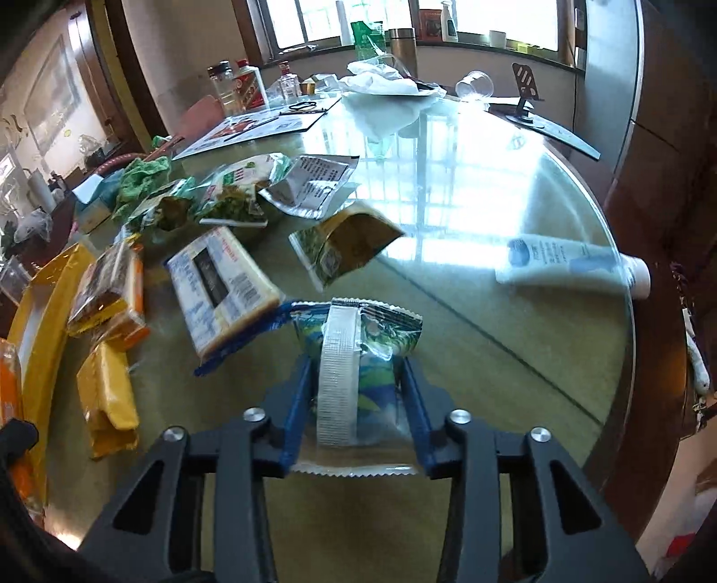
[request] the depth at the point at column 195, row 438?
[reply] Approximately 65 millimeters.
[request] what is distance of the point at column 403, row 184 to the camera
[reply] I'd say 262 millimeters.
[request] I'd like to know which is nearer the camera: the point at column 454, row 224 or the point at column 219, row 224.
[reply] I'd say the point at column 219, row 224.
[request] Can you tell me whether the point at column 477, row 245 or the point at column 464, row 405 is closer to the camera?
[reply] The point at column 464, row 405 is closest.
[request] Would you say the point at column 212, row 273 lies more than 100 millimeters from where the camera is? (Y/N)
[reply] Y
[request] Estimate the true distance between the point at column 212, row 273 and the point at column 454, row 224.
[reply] Around 193 millimeters.
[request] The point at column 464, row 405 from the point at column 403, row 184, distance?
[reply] That's roughly 214 millimeters.
